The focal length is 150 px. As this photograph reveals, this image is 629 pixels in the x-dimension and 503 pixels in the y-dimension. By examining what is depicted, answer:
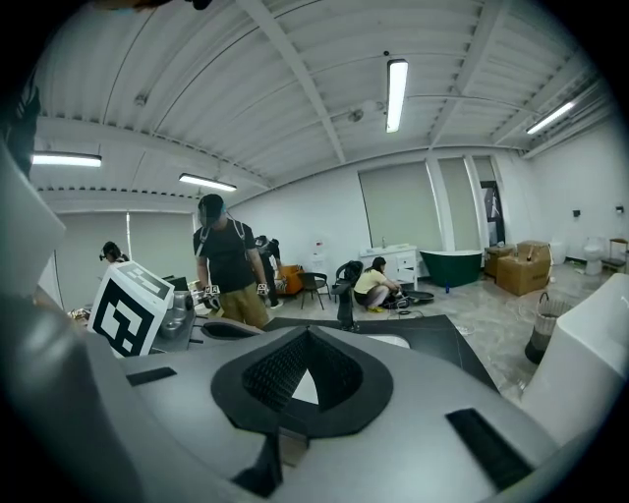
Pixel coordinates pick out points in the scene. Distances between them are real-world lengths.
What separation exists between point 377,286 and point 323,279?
3.252 ft

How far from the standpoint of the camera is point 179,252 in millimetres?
3189

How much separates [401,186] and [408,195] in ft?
0.849

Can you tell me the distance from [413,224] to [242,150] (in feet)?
11.831

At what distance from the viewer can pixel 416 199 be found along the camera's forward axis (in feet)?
8.888

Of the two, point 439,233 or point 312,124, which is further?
point 439,233

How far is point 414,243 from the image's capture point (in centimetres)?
281.8

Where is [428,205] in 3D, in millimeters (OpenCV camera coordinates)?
(2475, -986, 2628)

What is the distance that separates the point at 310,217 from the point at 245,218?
205.3 centimetres

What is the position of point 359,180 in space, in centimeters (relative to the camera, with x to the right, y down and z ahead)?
(101.3, -156.6, 298.5)

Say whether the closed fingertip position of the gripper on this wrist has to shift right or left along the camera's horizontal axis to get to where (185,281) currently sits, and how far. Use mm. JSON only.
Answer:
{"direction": "left", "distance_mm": 770}

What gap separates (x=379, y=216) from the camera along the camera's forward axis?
9.866 feet

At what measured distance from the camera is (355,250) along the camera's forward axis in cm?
317.4

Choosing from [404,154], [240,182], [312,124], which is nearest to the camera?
[312,124]

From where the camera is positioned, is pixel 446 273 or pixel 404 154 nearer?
pixel 446 273

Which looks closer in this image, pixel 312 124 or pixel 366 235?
pixel 312 124

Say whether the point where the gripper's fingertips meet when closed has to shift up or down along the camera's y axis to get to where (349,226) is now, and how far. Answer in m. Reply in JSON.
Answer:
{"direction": "up", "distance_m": 0.611}

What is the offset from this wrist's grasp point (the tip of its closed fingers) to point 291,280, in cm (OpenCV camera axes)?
(-44.6, 55.3, 300.7)

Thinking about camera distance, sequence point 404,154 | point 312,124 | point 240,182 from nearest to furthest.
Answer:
point 312,124 → point 404,154 → point 240,182

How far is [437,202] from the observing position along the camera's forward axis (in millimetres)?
2493

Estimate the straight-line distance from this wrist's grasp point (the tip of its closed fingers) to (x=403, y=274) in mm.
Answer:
2851

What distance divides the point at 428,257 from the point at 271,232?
11.667 ft

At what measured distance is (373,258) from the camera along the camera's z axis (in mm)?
2550

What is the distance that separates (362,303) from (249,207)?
12.539 feet

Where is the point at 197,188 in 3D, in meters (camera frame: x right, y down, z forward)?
(-2.780, -1.540, 2.893)

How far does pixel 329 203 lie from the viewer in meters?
3.252

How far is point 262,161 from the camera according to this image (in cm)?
264.3
